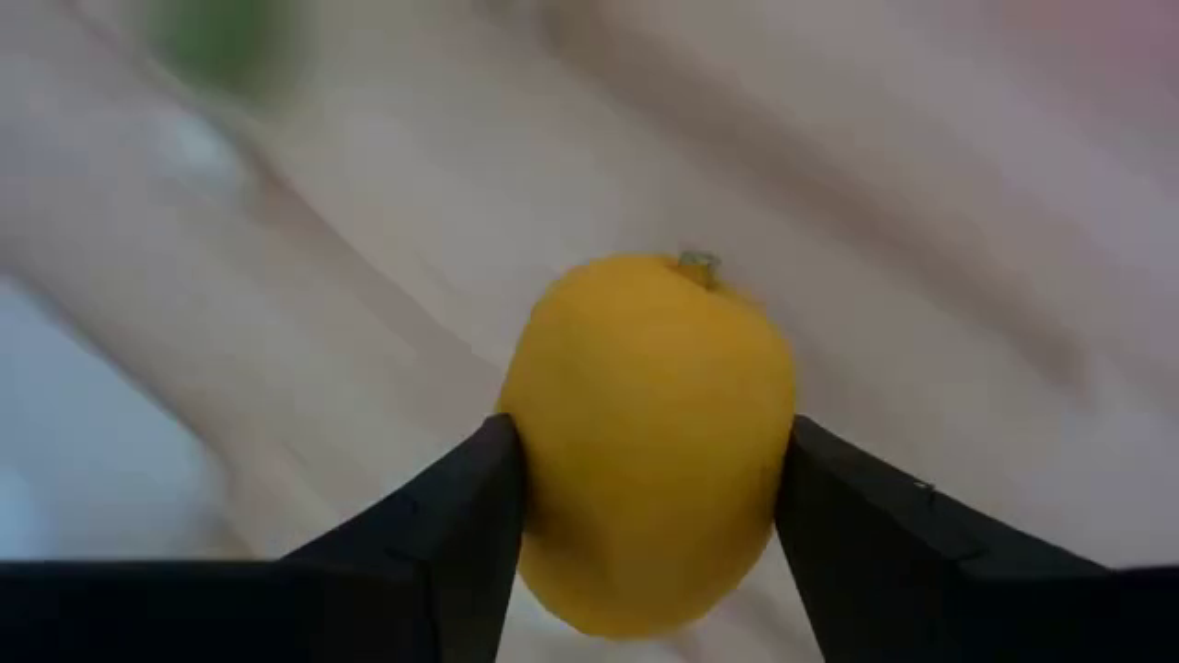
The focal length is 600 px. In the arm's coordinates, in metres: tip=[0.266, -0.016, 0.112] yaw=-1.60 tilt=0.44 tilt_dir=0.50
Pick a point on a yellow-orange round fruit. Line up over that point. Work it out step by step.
Yellow-orange round fruit: at (647, 442)
Going straight down, the gripper lands at: (653, 437)
Gap right in the picture ≈ 0.002 m
Gap up in the picture ≈ 0.003 m
Picture right, in the arm's axes = (cos(yaw), sin(yaw)) = (cos(-1.60), sin(-1.60)) = (-0.029, -1.000)
Picture up, in the arm's axes = (-sin(yaw), cos(yaw)) = (1.000, -0.029)
Move = gap right × picture right + gap up × picture up = 0.002 × (-0.029, -1.000) + 0.003 × (1.000, -0.029) = (0.003, -0.002) m
Target = tip + move = (0.266, -0.016) + (0.003, -0.002) = (0.269, -0.018) m
Length of the move = √(0.003² + (-0.002)²) = 0.004 m
Lined up before the move (within 0.02 m)? 0.004 < 0.02, so yes
